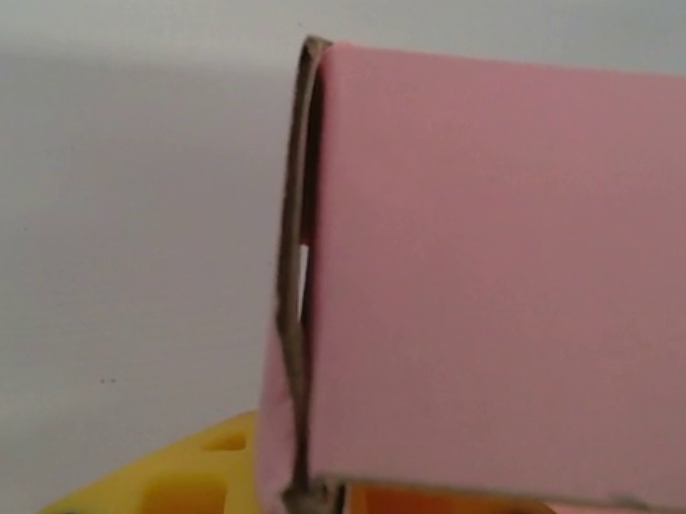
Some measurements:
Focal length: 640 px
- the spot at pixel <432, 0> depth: 41.1cm.
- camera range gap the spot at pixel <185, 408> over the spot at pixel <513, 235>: 17.1cm.
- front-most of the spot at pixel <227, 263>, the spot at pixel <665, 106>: The spot at pixel <665, 106>.
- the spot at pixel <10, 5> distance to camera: 25.9cm.
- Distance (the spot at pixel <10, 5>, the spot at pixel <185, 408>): 18.7cm.
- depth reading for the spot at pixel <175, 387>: 22.9cm.
